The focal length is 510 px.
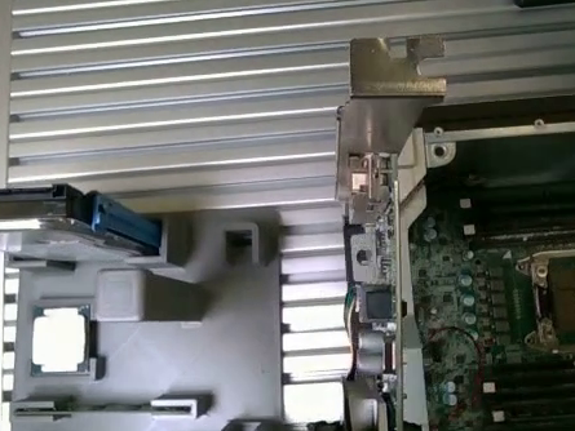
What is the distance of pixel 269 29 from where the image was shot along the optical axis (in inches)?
18.32

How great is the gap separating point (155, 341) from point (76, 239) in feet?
0.435

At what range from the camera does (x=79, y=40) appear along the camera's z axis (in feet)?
1.594

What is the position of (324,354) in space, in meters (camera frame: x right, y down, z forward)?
(0.030, 0.112, 0.402)

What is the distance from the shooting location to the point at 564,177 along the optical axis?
37.3 cm

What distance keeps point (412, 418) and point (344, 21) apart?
13.93 inches

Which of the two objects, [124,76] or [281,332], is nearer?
[281,332]

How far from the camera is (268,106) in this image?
0.449 metres

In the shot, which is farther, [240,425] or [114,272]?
[240,425]

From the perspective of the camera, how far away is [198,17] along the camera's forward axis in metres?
0.476

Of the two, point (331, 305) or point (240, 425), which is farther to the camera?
point (331, 305)

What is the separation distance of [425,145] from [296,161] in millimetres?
193

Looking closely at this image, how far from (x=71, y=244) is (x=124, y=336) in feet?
0.376

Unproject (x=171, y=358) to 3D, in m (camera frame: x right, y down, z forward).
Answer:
(-0.093, 0.115, 0.411)

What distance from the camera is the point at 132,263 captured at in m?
0.398

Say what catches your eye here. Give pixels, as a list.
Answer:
- silver bracket (384,125)

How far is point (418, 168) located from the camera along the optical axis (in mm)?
251

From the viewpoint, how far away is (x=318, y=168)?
0.432 meters
